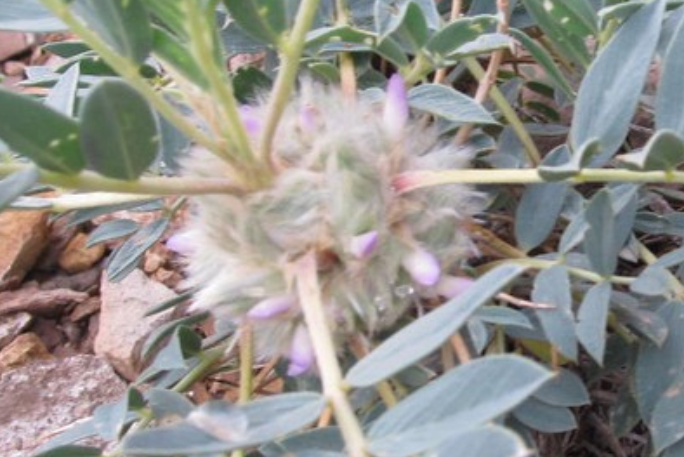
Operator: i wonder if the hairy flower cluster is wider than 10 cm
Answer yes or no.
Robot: No
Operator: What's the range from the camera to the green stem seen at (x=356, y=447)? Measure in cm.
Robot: 29.1 cm
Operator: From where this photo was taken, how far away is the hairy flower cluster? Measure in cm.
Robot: 32.9 cm
